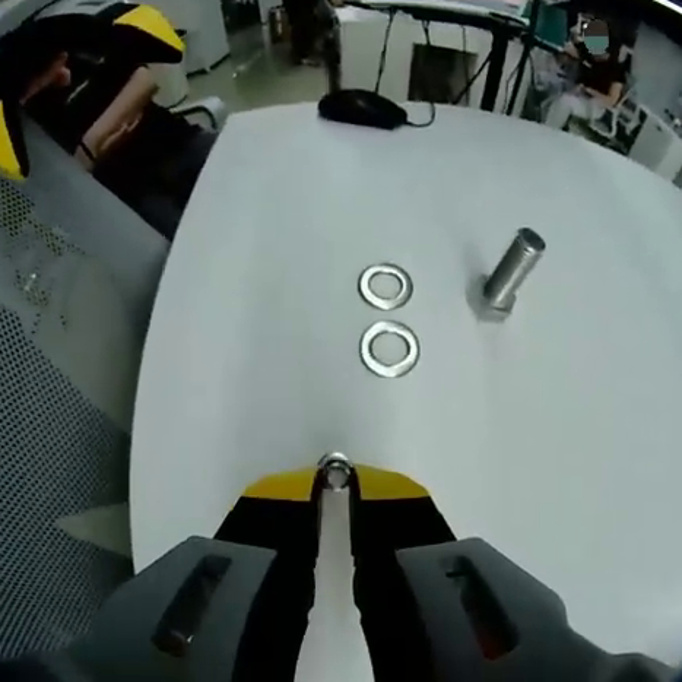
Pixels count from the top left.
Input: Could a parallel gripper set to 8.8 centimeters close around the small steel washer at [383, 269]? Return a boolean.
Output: True
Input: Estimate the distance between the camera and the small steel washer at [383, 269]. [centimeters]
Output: 20.7 centimeters.
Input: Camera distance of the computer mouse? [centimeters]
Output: 29.4 centimeters.
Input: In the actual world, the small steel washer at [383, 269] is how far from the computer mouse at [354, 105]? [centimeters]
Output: 24.0 centimeters.
